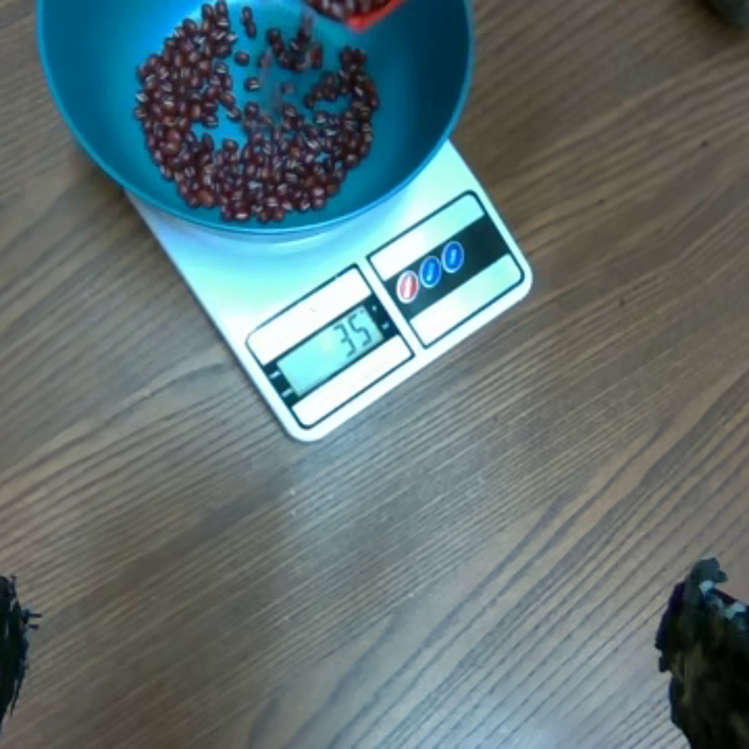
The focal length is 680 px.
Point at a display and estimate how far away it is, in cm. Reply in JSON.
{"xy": [344, 342], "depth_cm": 33.4}
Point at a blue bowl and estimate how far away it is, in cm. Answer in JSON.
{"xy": [98, 34], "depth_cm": 28.6}
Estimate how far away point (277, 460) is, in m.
0.34
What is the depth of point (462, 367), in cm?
35.9
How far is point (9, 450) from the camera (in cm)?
32.5
